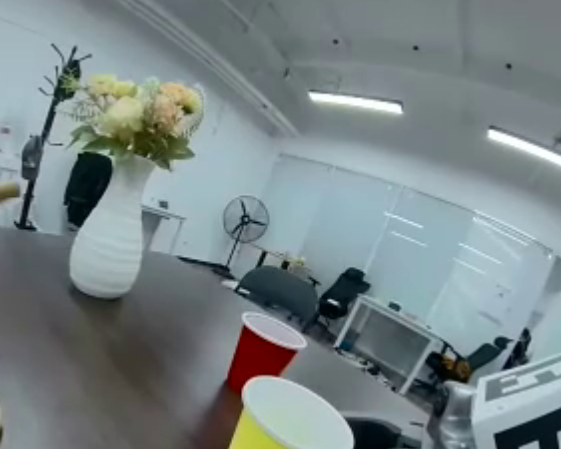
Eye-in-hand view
How far apart, point to point, are point (x=14, y=420) and point (x=108, y=400), in cm? Roughly is fine. Just the number.
8
Is distance camera to point (x=304, y=142) smaller than 300 centimetres? Yes or no?
No.
how far is it point (x=304, y=142) to point (x=80, y=108)
Report lengths in cm. Roughly is fine. Just the number.
528
Please report the distance between the lens and point (x=80, y=108). Report lengths in cm. Roughly is fine. Just the number.
37
Is point (x=442, y=252) further away from the camera than point (x=158, y=368)? Yes or no?
Yes.
Estimate the camera's range to point (x=108, y=400). Report lengths in cm. Roughly is fine. Just the number.
18
Measure how far point (x=158, y=368) and point (x=442, y=252) are from each other. Report lengths in cm. Roughly is fine. Just the number.
452
What's the depth to point (x=14, y=420), in cm? Roughly is fine. Just the number.
11
